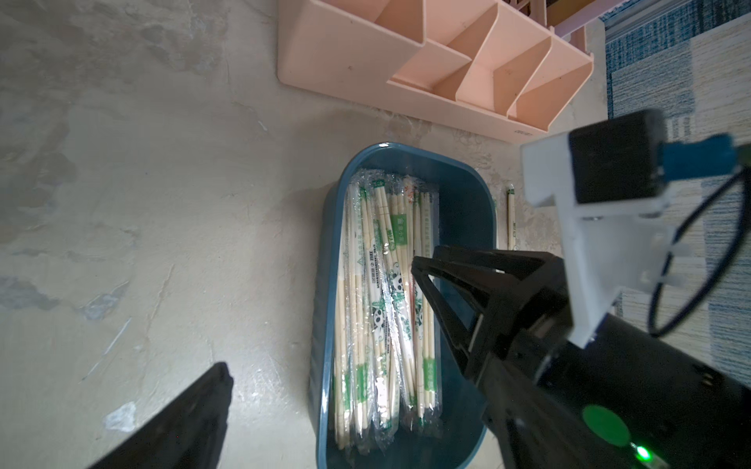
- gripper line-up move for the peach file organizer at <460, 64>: Right by 87 millimetres, then up by 105 millimetres
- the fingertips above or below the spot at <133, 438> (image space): Above
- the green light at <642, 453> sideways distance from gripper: Right by 114 millimetres
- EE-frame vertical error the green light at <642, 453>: Down by 38 millimetres
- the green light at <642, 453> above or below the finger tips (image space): Below
